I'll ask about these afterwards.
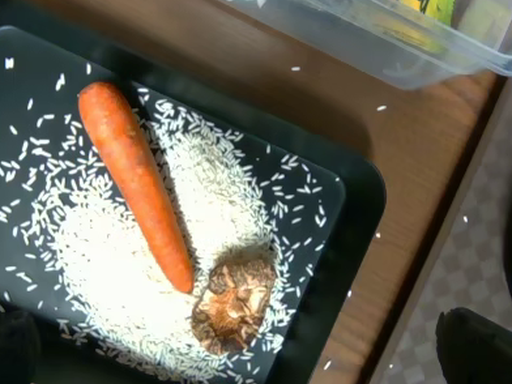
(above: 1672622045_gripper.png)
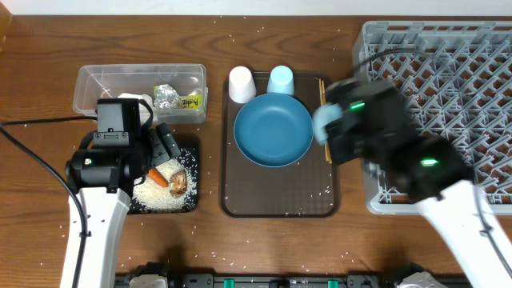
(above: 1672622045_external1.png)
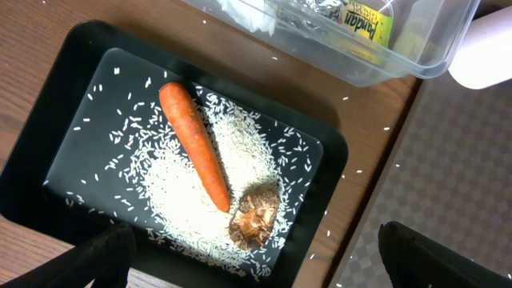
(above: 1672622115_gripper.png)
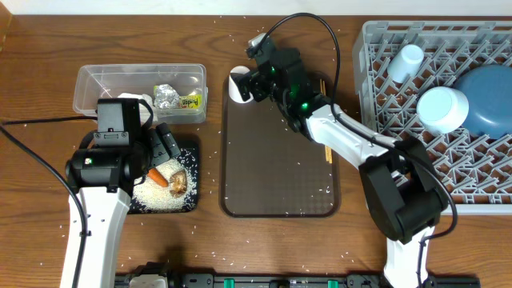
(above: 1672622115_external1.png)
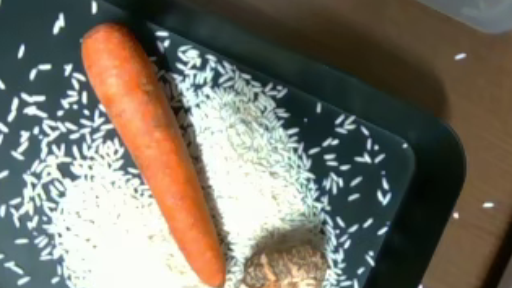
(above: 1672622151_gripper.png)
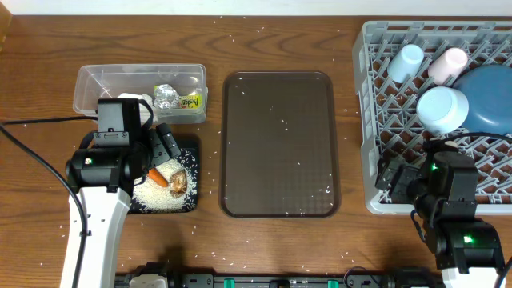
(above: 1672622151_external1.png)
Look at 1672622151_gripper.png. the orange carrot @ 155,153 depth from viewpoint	25 centimeters
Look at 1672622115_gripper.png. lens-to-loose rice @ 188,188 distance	27 centimeters
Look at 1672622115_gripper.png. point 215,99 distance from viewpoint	27 centimeters
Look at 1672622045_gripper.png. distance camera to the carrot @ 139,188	24 centimeters
